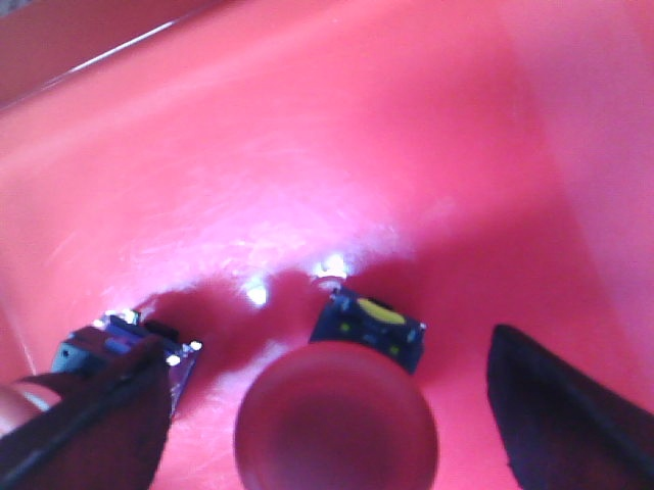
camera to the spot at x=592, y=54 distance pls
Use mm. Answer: about 156 mm
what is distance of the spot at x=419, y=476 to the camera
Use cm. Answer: about 8.9 cm
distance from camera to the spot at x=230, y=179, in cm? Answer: about 17.2 cm
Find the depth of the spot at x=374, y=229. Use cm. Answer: about 16.6 cm
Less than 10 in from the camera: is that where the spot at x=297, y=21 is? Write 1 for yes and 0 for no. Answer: 1
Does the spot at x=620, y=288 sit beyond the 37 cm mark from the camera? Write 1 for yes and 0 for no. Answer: 0
